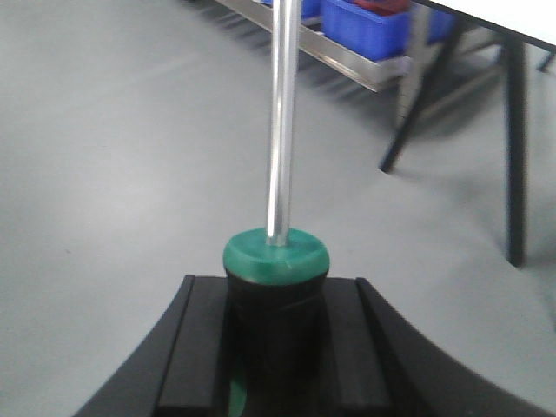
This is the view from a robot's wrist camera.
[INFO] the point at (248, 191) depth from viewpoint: 167 cm
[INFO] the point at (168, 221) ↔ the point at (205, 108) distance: 71 cm
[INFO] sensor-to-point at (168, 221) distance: 160 cm
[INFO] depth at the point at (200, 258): 147 cm
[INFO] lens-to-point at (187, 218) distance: 160 cm
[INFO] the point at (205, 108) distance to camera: 209 cm
